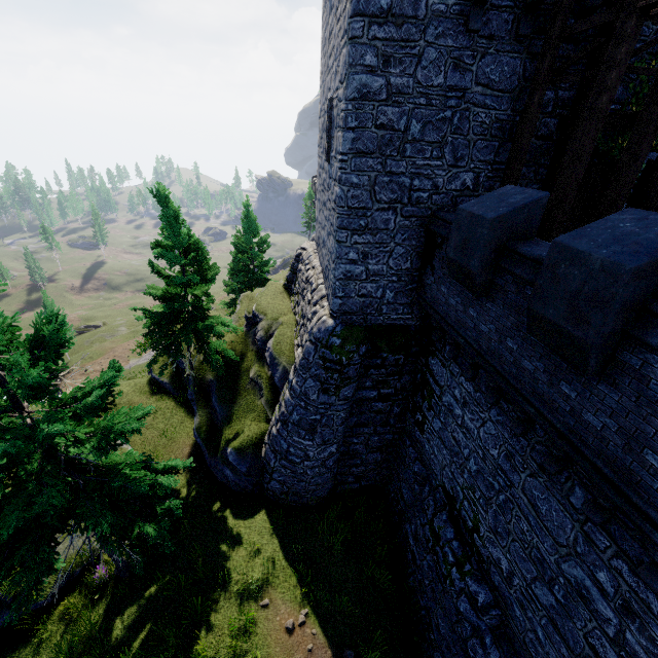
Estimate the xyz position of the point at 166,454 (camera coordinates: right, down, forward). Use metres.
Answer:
(-8.25, 6.38, 16.66)

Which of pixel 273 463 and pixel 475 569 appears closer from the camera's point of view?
pixel 475 569

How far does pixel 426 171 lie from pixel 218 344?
39.0 ft

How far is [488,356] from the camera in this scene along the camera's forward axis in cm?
772

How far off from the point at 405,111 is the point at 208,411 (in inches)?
589

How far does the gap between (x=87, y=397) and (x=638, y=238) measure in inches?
413

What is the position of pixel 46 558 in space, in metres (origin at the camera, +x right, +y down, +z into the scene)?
(-5.92, 4.82, 6.90)

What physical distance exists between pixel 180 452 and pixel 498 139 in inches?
732

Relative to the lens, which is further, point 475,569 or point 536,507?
point 475,569

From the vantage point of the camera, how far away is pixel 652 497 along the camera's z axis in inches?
179

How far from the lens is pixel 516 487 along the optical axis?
25.5 feet

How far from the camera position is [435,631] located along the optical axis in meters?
10.0

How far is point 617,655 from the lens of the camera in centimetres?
562

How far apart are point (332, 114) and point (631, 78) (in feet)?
27.5

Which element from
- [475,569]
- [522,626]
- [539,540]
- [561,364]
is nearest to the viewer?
[561,364]

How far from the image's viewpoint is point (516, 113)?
904 centimetres

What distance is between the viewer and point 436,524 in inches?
426

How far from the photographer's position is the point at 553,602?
6.88 metres

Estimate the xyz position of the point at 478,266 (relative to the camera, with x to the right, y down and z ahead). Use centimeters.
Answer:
(330, -137, 725)

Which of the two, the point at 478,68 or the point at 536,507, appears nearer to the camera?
the point at 536,507

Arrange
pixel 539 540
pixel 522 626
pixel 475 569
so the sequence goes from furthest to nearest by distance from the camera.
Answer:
pixel 475 569
pixel 522 626
pixel 539 540

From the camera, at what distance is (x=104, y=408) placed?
8961 mm

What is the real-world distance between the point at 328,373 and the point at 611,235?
27.8 ft
